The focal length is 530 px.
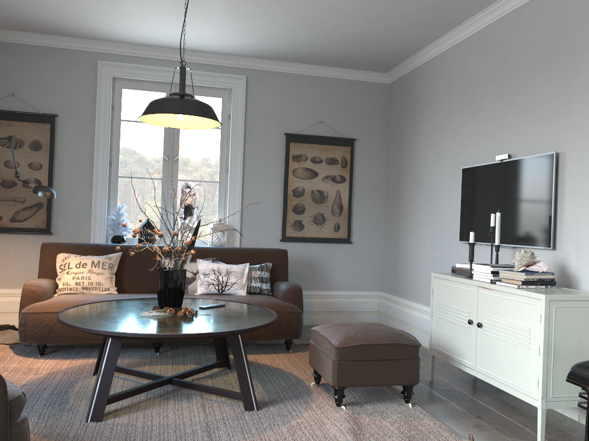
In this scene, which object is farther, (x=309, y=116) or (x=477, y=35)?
(x=309, y=116)

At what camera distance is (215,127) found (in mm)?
3441

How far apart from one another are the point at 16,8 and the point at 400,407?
4.23 m

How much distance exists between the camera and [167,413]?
2.88 meters

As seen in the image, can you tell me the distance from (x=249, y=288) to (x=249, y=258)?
338 mm

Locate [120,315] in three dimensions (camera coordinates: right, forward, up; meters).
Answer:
(-1.02, 3.11, -0.56)

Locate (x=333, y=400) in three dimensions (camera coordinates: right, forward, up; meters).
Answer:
(0.23, 3.18, -1.07)

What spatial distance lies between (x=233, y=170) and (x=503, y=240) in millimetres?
2774

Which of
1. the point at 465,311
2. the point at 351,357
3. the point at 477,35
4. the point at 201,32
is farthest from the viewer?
the point at 201,32

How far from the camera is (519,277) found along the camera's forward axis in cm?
295

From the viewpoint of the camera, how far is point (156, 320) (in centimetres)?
301

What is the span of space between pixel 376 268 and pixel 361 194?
835mm

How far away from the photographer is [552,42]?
11.2ft

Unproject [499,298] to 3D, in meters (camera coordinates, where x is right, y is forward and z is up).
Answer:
(1.16, 3.01, -0.44)

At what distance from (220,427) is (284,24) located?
3246 mm

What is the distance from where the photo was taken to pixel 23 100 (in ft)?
16.4

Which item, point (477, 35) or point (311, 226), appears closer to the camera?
point (477, 35)

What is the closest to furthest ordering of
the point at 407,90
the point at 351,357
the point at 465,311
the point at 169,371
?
the point at 351,357, the point at 465,311, the point at 169,371, the point at 407,90

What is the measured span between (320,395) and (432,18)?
3004mm

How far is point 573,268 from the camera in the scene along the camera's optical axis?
3.17 m

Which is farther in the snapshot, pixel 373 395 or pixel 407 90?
pixel 407 90

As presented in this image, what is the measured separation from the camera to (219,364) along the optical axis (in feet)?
12.1

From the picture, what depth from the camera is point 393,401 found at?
3229 millimetres
